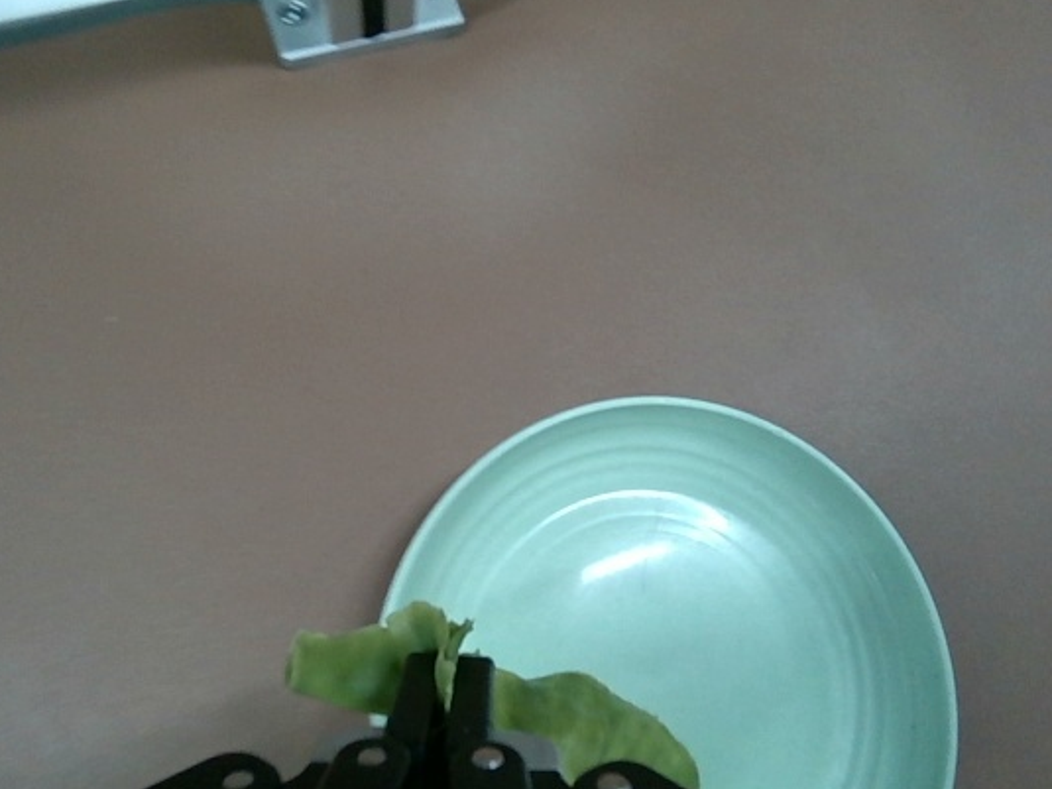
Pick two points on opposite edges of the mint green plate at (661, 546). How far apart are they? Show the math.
Physical size ~ 18.9 cm
Edges: (482, 461), (955, 739)
Size in pixels = sqrt((955 - 482)**2 + (739 - 461)**2) = 549 px
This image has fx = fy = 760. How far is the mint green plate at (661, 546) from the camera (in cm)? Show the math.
Distance = focal length * physical size / size in pixels = 760 * 18.9 / 549 = 26.2 cm
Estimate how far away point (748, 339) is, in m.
0.31
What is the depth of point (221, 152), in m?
0.31
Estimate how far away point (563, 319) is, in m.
0.31
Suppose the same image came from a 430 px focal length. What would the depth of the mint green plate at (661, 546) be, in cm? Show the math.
Distance = focal length * physical size / size in pixels = 430 * 18.9 / 549 = 14.8 cm
